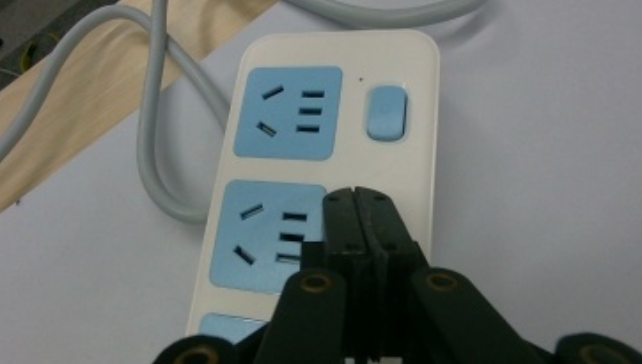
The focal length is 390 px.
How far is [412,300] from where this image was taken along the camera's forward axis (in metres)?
0.070

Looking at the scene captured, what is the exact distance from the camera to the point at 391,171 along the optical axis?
0.384 ft

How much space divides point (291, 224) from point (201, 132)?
0.077 metres

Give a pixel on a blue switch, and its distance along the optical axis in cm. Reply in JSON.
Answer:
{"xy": [385, 112], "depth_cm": 12.2}

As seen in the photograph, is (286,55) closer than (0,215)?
Yes

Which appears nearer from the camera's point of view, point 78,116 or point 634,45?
point 634,45

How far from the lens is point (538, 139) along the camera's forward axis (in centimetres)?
14.0

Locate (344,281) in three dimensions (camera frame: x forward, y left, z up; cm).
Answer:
(7.1, -0.4, -1.9)

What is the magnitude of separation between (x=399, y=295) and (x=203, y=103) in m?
0.134

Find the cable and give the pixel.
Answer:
(149, 114)

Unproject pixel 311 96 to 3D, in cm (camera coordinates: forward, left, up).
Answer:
(13.3, 0.3, 2.9)

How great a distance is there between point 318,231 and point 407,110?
0.047 m

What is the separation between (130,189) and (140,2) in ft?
0.425

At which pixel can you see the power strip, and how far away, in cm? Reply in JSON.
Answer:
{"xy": [407, 167], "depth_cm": 11.6}

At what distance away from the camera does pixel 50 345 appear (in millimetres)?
155

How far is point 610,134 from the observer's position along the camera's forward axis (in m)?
0.136

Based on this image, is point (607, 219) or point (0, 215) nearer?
point (607, 219)

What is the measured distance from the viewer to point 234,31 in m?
0.212

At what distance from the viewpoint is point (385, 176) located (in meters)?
0.117

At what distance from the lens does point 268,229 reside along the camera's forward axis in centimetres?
11.9
